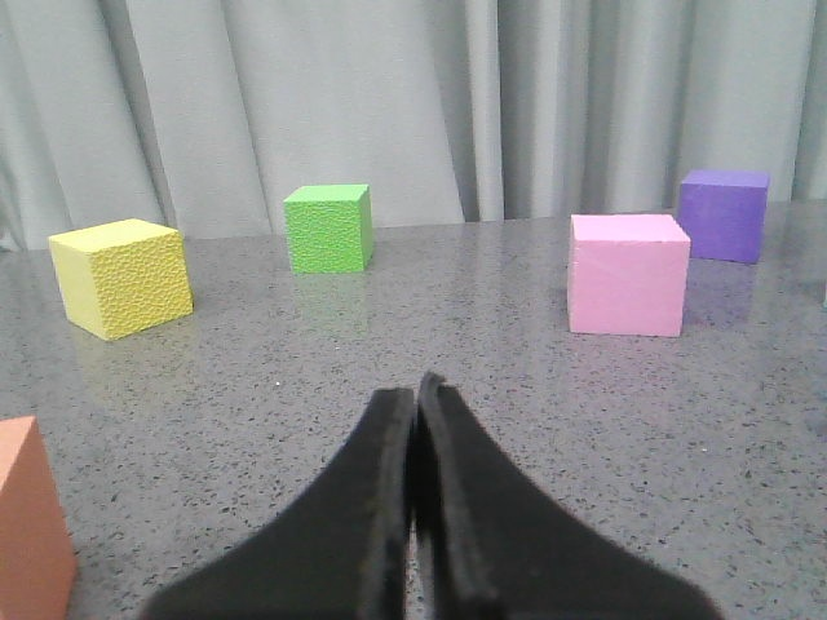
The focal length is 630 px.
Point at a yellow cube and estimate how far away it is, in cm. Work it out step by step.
Pixel: (120, 274)
Endpoints: (61, 292), (185, 265)
Span in pixels = √((185 − 61)² + (292 − 265)²) = 127 px
Real span ≈ 8.2 cm
Distance from the camera = focal length × real span ÷ span in pixels = 630 × 8.2 ÷ 127 = 40.7 cm
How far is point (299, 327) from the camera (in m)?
0.411
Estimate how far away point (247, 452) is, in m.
0.283
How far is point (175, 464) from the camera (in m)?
0.277
